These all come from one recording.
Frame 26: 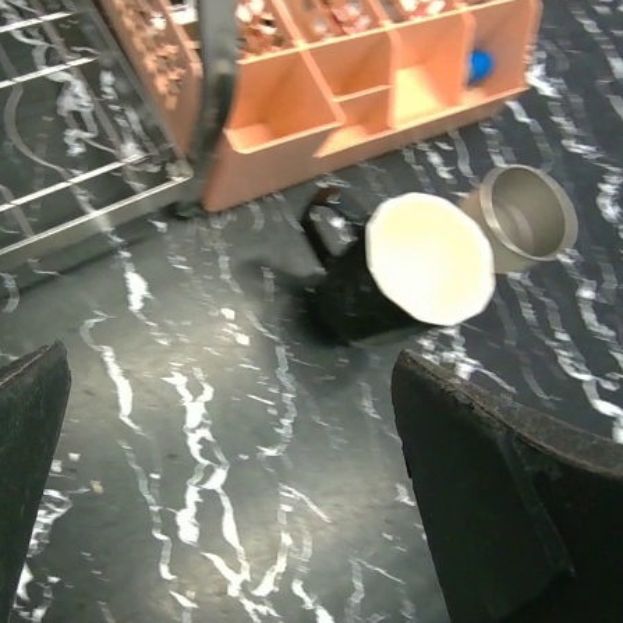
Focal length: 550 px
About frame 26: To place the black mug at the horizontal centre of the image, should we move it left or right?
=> left
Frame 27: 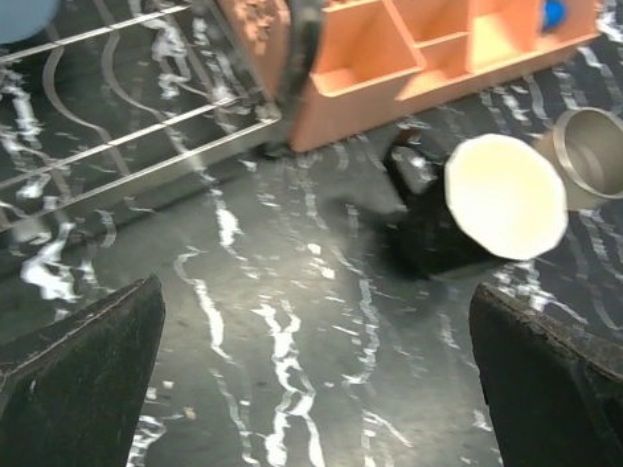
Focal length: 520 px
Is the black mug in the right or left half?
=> right
